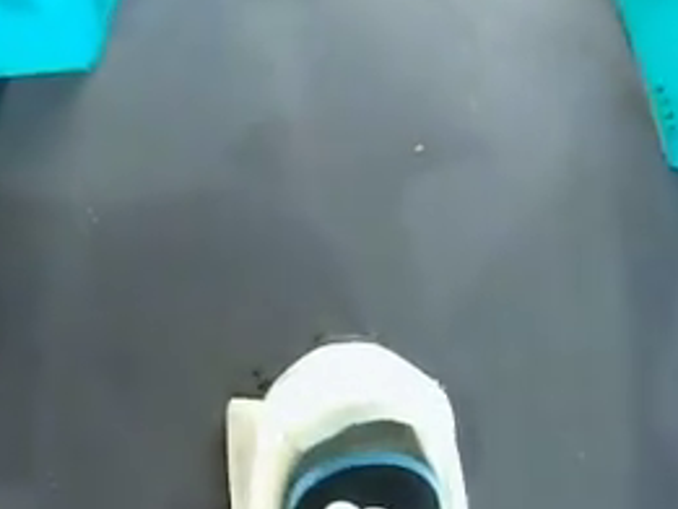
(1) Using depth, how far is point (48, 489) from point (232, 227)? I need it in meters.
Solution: 0.161 meters
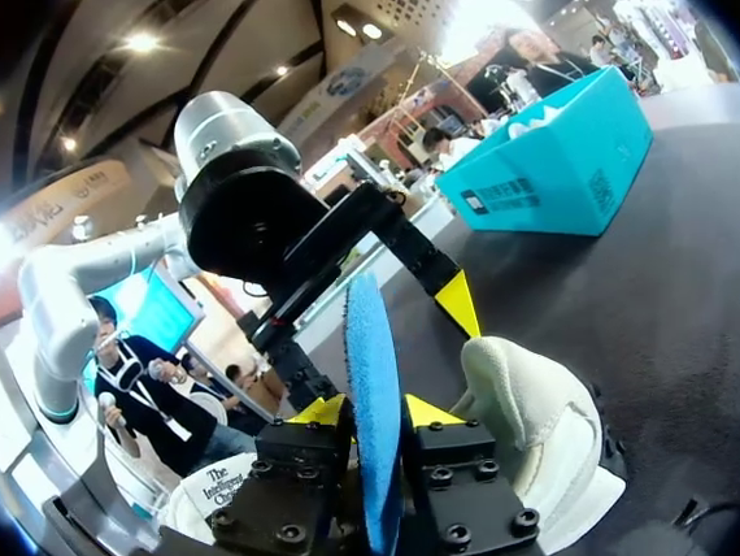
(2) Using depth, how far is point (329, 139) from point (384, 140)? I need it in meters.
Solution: 1.390 meters
